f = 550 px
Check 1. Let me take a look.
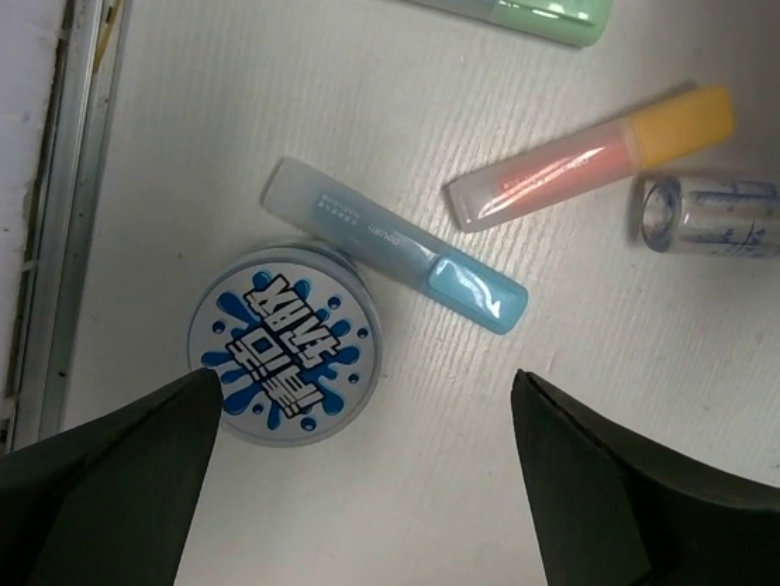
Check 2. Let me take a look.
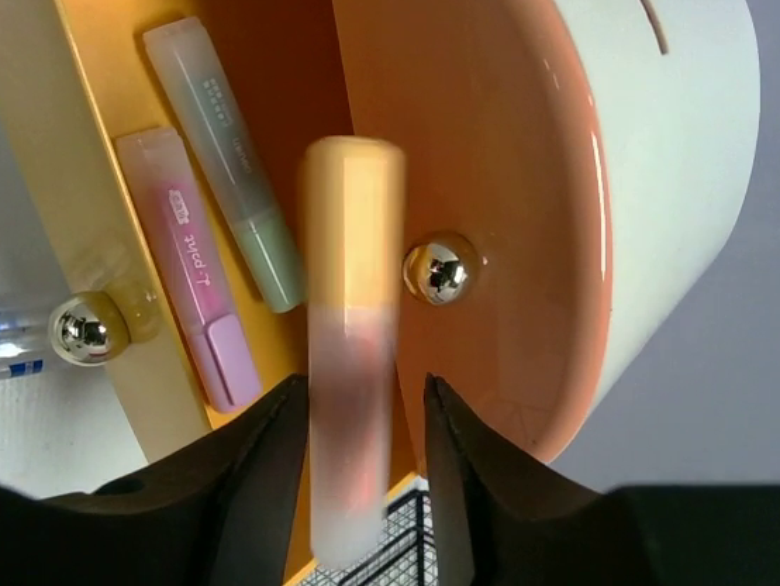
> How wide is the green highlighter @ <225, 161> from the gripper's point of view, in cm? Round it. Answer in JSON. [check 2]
{"result_cm": 2}
